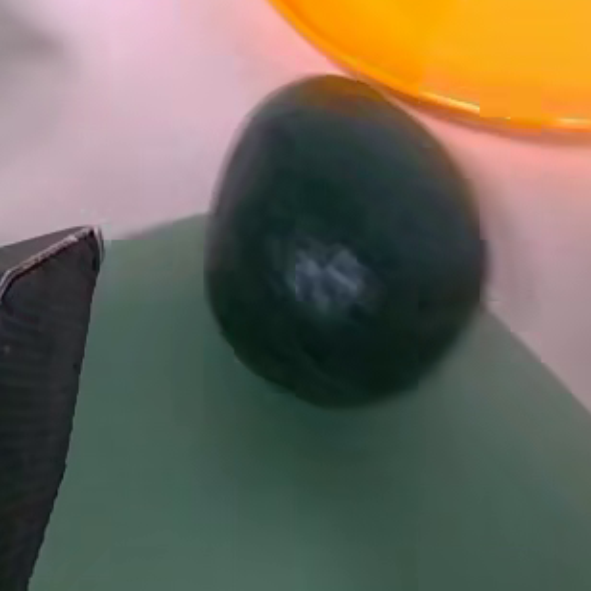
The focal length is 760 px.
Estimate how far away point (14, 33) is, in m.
0.256
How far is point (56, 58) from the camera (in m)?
0.247
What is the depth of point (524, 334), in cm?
17.7
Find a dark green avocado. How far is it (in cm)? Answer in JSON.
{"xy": [342, 240], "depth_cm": 13.8}
